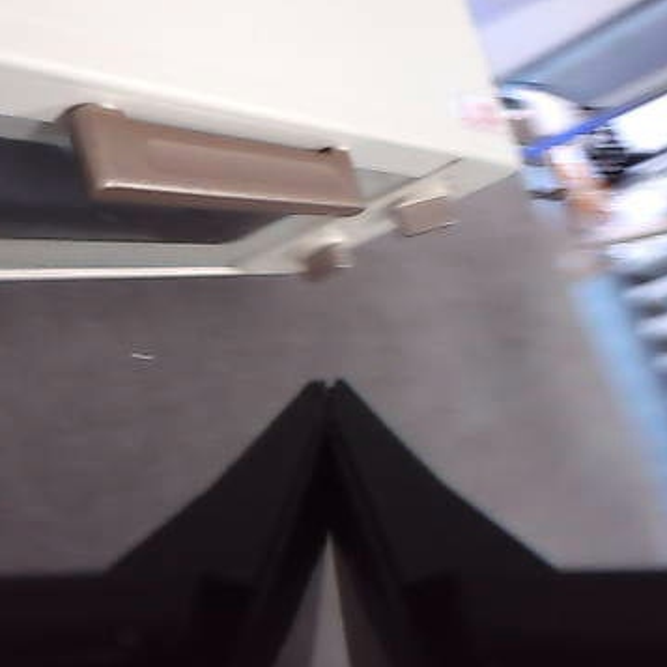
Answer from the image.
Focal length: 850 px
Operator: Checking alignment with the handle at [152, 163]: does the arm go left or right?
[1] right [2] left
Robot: 2
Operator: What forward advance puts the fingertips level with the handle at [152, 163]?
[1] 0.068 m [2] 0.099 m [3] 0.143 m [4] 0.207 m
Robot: 3
